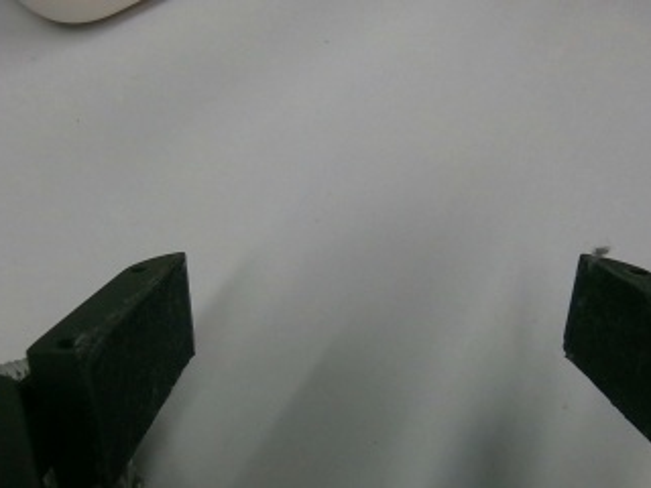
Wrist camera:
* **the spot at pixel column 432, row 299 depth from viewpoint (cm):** 13.7
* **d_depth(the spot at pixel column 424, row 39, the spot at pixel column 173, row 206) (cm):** 3.8
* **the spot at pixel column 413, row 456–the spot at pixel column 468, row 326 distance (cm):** 4.0
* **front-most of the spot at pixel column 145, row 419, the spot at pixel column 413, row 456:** spot at pixel column 145, row 419
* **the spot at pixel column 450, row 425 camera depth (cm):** 11.7
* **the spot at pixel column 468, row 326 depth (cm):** 13.1
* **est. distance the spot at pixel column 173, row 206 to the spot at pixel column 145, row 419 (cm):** 10.5
